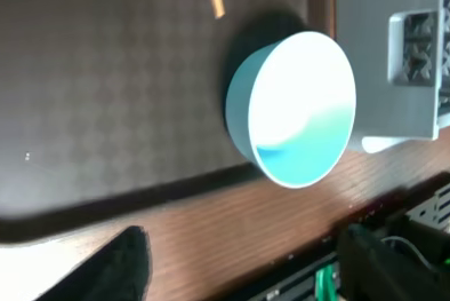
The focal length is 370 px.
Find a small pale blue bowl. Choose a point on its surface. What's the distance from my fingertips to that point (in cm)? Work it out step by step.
Where the fingertips would meet: at (237, 244), depth: about 9.5 cm
Small pale blue bowl: at (290, 96), depth: about 33.8 cm
Forward = object depth - fingertip depth = 33.8 - 9.5 = 24.3 cm
Right of the fingertips: about 4.5 cm
Down from the fingertips: about -4.8 cm
Total distance = sqrt(forward^2 + right^2 + down^2) = sqrt(24.3^2 + 4.5^2 + (-4.8)^2) = 25.2 cm
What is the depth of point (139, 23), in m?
0.245
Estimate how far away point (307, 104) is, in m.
0.340
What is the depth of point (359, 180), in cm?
42.3
